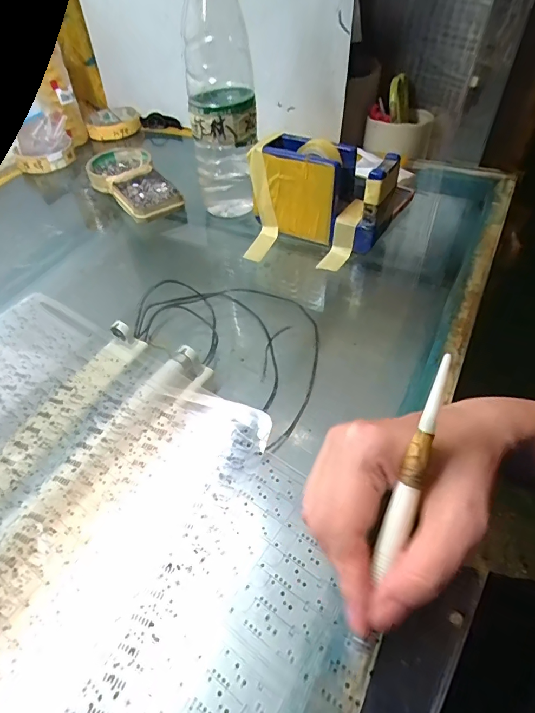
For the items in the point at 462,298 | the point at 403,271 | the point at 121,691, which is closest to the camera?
the point at 121,691

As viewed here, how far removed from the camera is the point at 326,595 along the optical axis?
8.70 inches

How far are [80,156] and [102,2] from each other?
21.0cm

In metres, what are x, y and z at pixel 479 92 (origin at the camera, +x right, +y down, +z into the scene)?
(0.308, -0.385, 0.640)

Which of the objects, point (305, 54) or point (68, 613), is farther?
point (305, 54)

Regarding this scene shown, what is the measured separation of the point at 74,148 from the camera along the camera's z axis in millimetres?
630

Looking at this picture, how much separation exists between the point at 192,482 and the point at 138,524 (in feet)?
0.126

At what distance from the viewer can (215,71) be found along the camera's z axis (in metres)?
0.410

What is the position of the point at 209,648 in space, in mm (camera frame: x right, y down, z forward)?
(-28, 138, 206)

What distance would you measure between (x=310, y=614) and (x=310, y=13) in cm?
58.0

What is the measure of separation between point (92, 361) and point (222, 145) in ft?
0.812

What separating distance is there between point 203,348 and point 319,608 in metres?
0.401

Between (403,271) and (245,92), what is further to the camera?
(403,271)

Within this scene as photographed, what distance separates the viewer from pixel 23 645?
0.207 m

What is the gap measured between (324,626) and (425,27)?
2.192 ft

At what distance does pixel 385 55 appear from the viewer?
2.026 feet

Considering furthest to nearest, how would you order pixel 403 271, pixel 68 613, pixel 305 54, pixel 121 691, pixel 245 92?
1. pixel 403 271
2. pixel 305 54
3. pixel 245 92
4. pixel 68 613
5. pixel 121 691

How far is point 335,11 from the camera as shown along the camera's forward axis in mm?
470

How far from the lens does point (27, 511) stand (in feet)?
0.829

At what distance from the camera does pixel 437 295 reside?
2.107 ft

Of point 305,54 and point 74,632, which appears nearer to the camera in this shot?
point 74,632

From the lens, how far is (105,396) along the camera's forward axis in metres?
0.310

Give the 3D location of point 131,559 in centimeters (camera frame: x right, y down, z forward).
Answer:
(-7.5, 11.1, 23.4)
